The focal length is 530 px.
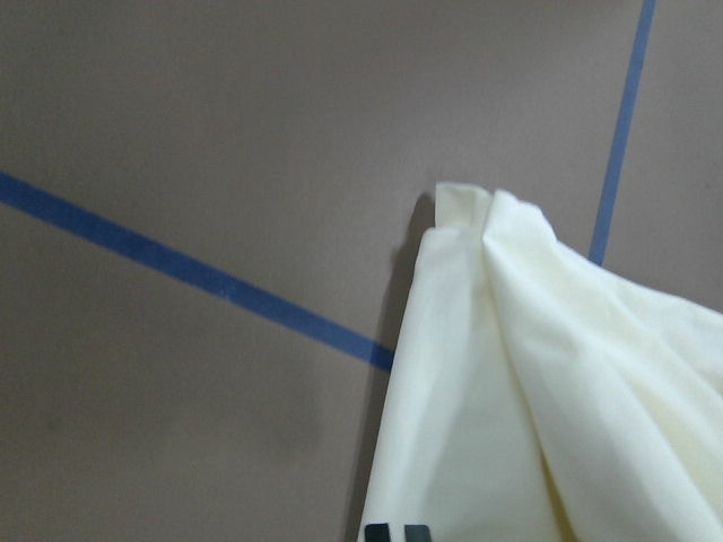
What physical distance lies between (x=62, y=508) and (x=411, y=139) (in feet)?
0.660

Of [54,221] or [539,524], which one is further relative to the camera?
[539,524]

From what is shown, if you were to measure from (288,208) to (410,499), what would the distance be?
0.417ft

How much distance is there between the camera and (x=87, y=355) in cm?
17.9

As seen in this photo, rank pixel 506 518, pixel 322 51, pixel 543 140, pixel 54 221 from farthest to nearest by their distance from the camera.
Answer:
1. pixel 543 140
2. pixel 322 51
3. pixel 506 518
4. pixel 54 221

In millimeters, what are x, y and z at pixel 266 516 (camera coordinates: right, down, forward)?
(-35, 88, 190)

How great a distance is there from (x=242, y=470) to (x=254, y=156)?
123mm

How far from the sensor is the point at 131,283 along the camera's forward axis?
189 mm

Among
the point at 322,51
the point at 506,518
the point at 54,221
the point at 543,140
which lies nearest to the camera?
the point at 54,221

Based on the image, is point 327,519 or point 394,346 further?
point 394,346

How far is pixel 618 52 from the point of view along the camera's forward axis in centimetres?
32.4

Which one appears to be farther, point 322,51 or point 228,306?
point 322,51

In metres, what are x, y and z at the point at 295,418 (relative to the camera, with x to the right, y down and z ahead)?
(-0.026, 0.055, 0.202)

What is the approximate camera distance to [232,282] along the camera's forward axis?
20.3 centimetres

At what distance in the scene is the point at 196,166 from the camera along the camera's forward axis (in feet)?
0.681

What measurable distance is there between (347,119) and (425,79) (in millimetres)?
51

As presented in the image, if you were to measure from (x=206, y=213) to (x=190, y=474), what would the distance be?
0.315 feet

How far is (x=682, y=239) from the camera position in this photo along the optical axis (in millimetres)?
311

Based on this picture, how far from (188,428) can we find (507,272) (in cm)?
15.0

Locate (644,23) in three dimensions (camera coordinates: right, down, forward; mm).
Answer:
(183, -163, 340)

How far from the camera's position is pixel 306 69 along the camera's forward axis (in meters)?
0.236

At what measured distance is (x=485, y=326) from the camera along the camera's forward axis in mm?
236

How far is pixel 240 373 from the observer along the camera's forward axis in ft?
0.648
